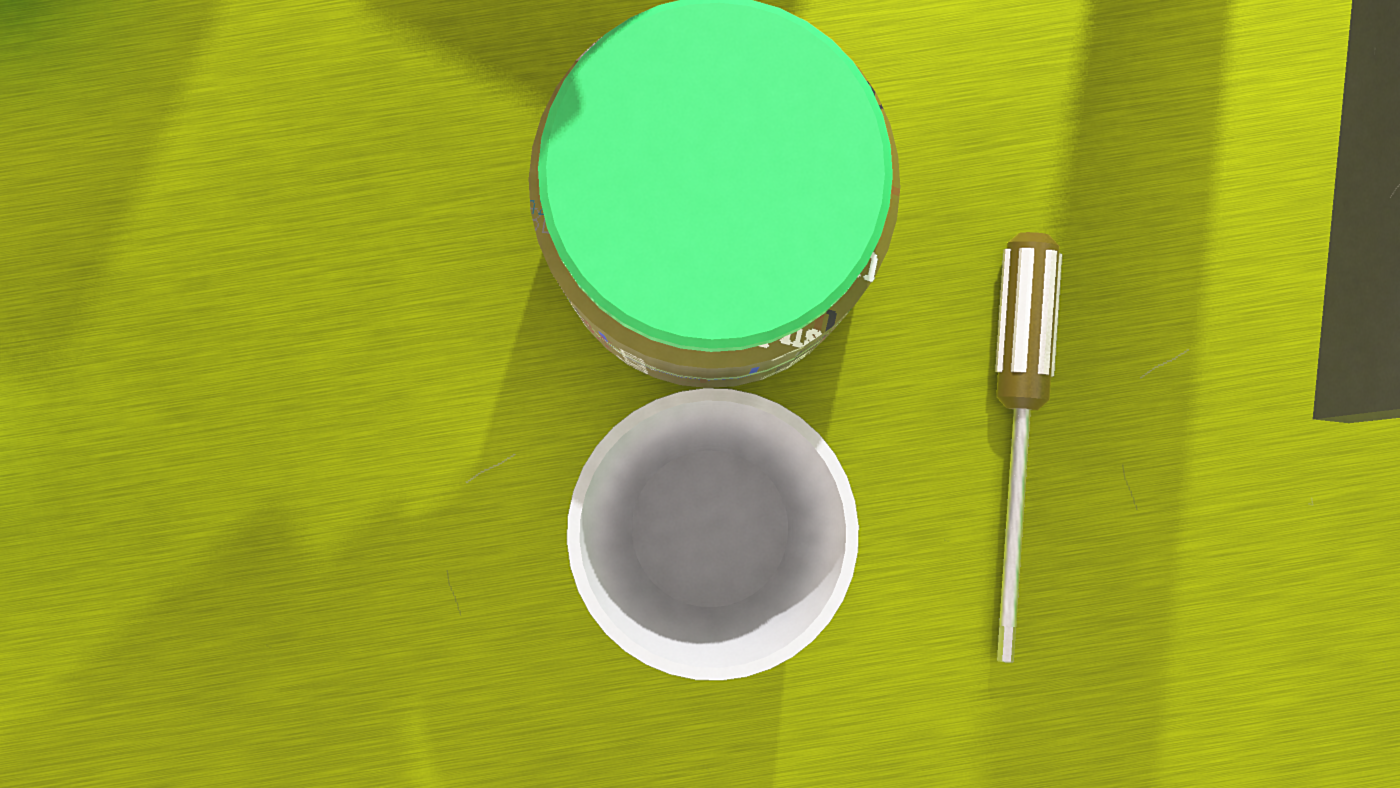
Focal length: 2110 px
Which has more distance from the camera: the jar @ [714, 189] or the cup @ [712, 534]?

cup

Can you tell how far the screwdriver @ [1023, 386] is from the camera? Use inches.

23.2

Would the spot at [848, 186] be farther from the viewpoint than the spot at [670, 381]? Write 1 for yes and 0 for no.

0

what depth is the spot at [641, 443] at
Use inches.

21.6

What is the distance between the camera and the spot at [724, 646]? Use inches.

21.4

